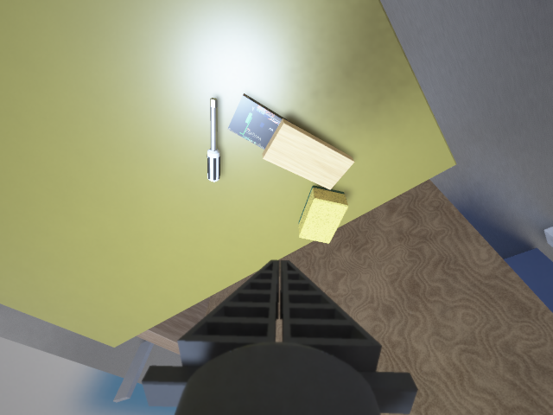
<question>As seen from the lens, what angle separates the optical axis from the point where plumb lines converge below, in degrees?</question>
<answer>37 degrees</answer>
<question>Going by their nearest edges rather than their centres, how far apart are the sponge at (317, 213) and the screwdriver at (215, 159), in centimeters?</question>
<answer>15 centimeters</answer>
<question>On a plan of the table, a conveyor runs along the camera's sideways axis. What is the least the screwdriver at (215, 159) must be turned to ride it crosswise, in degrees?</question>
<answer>5 degrees</answer>
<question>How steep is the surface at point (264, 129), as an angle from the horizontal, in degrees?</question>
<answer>0 degrees</answer>
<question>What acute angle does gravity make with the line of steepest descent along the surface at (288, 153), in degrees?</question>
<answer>81 degrees</answer>
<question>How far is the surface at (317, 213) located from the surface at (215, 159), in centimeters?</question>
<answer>18 centimeters</answer>
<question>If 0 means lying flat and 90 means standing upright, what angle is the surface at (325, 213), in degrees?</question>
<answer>0 degrees</answer>
